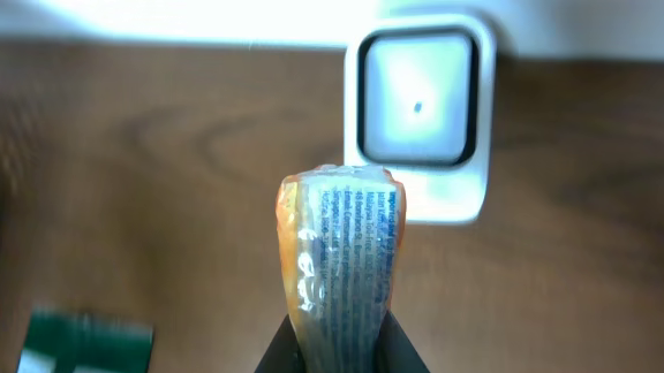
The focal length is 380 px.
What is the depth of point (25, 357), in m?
0.345
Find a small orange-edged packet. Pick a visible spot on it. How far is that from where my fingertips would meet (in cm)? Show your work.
Where the fingertips would meet: pixel (330, 342), depth ≈ 9.5 cm
Small orange-edged packet: pixel (340, 206), depth ≈ 7.0 cm
Ahead = object depth - fingertip depth = 7.0 - 9.5 = -2.5 cm
Right of the fingertips ≈ 0.2 cm
Down from the fingertips ≈ -3.5 cm
Total distance = √(ahead² + right² + down²) = √((-2.5)² + 0.2² + (-3.5)²) = 4.3 cm
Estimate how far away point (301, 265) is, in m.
0.072
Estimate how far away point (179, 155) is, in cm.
35.3
